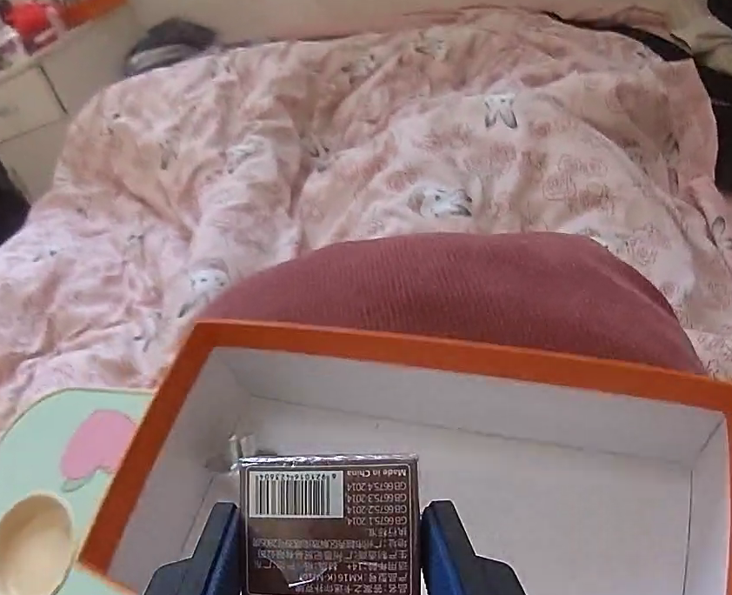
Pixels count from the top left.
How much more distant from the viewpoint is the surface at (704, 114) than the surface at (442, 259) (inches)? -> 14.0in
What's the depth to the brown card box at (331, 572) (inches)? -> 4.0in
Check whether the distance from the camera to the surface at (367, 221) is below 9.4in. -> No
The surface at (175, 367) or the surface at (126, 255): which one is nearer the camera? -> The surface at (175, 367)
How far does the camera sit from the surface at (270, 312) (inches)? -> 13.5in
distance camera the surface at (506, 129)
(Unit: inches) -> 23.7in
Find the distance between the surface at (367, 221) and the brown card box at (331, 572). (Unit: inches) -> 20.1in
